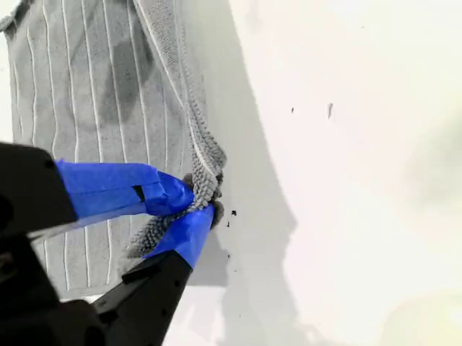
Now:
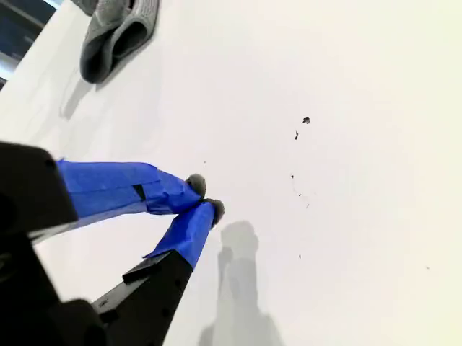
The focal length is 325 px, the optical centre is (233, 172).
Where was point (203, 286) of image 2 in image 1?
[176, 329]
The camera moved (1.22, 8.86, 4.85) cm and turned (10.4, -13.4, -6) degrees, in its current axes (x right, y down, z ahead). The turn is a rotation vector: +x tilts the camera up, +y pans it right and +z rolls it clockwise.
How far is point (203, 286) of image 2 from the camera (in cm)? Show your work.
Match in image 1: (176, 329)
Lens distortion: small
Without the rotation = (176, 329) rotated by (-10.4, 13.4, 6) degrees = (230, 402)
Shift in y = 402 - 286 = 116 px
Pixels from centre = 402 - 172 = 230 px
Depth = (focal length * move down - pixels from centre * move ahead) / shift = (325 * 8.86 - 230 * 4.85) / 116 = (2879.5 - 1115.5) / 116 = 1764 / 116 = 15.2 cm
